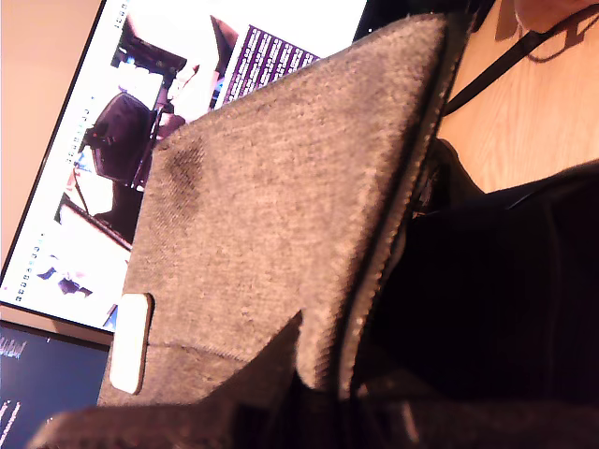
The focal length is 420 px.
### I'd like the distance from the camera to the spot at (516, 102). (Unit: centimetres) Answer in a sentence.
The depth is 42.7 centimeters.

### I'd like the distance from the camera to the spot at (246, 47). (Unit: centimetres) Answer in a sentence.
The depth is 55.3 centimeters.

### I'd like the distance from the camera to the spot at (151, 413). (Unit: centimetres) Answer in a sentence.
The depth is 5.7 centimeters.

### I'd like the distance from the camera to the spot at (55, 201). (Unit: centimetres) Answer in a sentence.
The depth is 52.0 centimeters.

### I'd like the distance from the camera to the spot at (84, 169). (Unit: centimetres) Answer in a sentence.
The depth is 52.4 centimeters.

